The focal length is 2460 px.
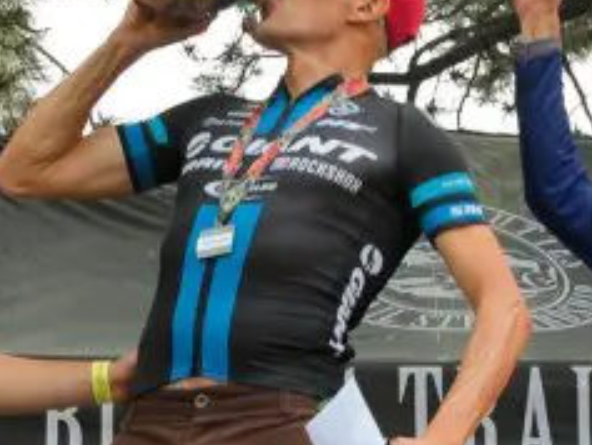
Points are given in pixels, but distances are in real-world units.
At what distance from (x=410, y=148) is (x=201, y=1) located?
381 mm

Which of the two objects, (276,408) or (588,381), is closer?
(276,408)

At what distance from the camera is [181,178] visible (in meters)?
3.41

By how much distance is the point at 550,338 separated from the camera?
610 centimetres

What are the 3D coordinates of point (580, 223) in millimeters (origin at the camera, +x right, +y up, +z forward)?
(440, -2, 3823)

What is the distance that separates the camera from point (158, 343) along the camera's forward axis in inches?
125

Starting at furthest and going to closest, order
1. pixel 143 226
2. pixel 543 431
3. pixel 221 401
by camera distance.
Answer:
pixel 143 226 → pixel 543 431 → pixel 221 401

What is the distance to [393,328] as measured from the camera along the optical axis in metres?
6.18

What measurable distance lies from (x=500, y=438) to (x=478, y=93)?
359 centimetres

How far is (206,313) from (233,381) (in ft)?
0.32

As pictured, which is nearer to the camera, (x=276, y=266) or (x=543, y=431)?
(x=276, y=266)

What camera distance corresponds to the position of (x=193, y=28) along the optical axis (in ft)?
11.6

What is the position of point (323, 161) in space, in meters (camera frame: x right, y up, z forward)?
(0.04, 0.08, 3.24)

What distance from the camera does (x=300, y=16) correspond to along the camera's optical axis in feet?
11.2

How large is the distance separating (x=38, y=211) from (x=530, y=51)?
338 centimetres

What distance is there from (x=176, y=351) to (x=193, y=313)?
53 mm

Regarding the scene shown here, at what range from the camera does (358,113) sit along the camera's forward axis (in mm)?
3317

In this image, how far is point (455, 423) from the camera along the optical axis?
3037 millimetres

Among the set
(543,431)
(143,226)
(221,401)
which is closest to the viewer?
(221,401)

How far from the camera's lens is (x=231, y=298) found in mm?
3140

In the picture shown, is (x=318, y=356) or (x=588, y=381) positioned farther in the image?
(x=588, y=381)

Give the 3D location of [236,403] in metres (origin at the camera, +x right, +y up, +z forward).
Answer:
(-0.08, -0.23, 3.10)

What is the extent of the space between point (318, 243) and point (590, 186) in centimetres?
81
